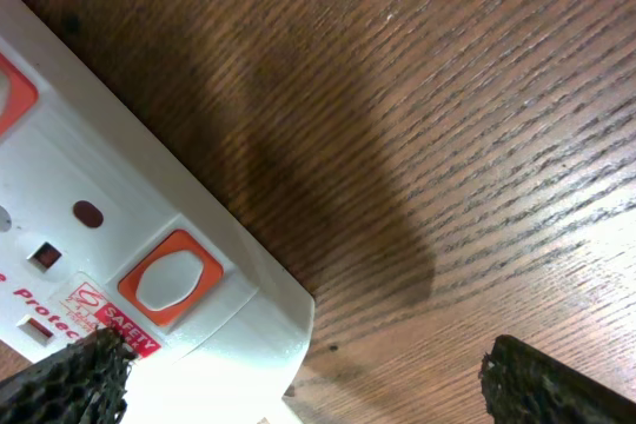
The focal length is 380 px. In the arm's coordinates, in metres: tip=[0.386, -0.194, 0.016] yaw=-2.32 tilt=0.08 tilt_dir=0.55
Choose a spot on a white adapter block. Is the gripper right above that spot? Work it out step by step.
White adapter block: at (90, 240)
Going straight down, the gripper lands at: (311, 330)
Error right in the picture ≈ -0.050 m
Error up in the picture ≈ 0.029 m
Picture right, in the arm's axes = (cos(yaw), sin(yaw)) = (cos(-2.32), sin(-2.32)) = (-0.681, -0.732)
Picture up, in the arm's axes = (-sin(yaw), cos(yaw)) = (0.732, -0.681)
Move = error right × picture right + error up × picture up = -0.050 × (-0.681, -0.732) + 0.029 × (0.732, -0.681) = (0.055, 0.017) m
New position = tip + move = (0.386, -0.194) + (0.055, 0.017) = (0.441, -0.177) m
Length of the move = √(0.055² + 0.017²) = 0.058 m
Lined up (within 0.02 m)? 0.058 ≥ 0.02, so no
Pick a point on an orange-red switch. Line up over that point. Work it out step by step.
Orange-red switch: at (176, 275)
Going straight down, the gripper lands at: (311, 330)
Error right in the picture ≈ -0.032 m
Error up in the picture ≈ 0.020 m
Picture right, in the arm's axes = (cos(yaw), sin(yaw)) = (cos(-2.32), sin(-2.32)) = (-0.681, -0.732)
Picture up, in the arm's axes = (-sin(yaw), cos(yaw)) = (0.732, -0.681)
Move = error right × picture right + error up × picture up = -0.032 × (-0.681, -0.732) + 0.020 × (0.732, -0.681) = (0.036, 0.010) m
New position = tip + move = (0.386, -0.194) + (0.036, 0.010) = (0.422, -0.184) m
Length of the move = √(0.036² + 0.010²) = 0.037 m
Already lined up (within 0.02 m)? 0.037 ≥ 0.02, so no
